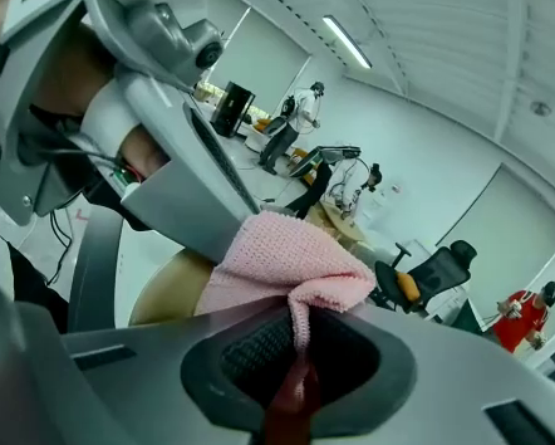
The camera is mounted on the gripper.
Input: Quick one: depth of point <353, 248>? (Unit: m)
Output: 2.21 metres
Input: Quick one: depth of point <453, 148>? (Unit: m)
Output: 2.08 metres
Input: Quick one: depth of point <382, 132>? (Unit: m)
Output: 2.95 metres
